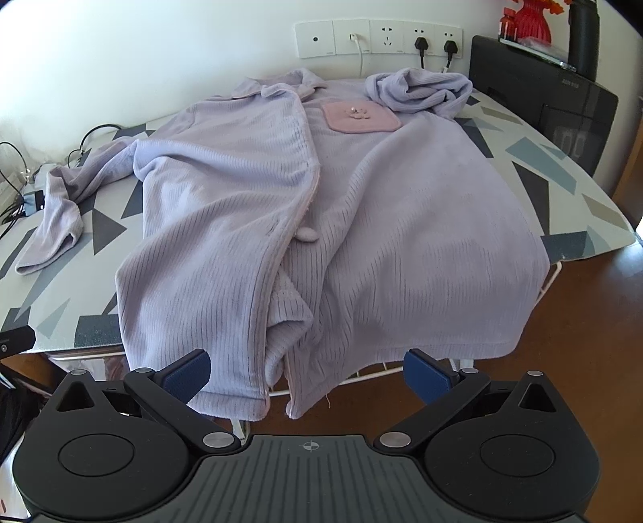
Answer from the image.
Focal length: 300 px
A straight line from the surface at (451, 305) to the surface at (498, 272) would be 6 centimeters long.
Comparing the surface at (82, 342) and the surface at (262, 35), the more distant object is the surface at (262, 35).
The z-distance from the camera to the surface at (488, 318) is 24 centimeters.
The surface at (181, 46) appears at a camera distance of 49 centimeters.
